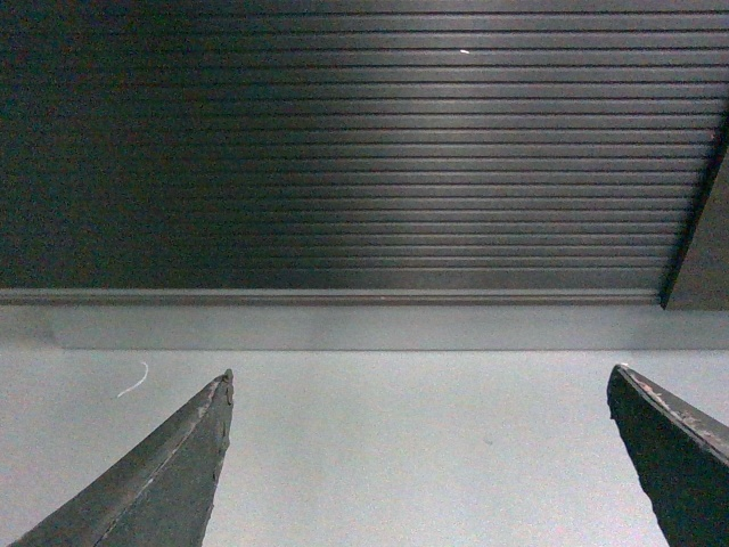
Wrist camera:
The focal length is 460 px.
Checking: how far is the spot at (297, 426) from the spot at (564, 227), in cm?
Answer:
58.3 cm
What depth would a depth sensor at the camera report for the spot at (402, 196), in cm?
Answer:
76.9 cm
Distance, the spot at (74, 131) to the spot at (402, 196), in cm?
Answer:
53.6 cm
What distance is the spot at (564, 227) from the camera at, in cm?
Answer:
79.7 cm
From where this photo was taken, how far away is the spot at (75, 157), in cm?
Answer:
74.5 cm
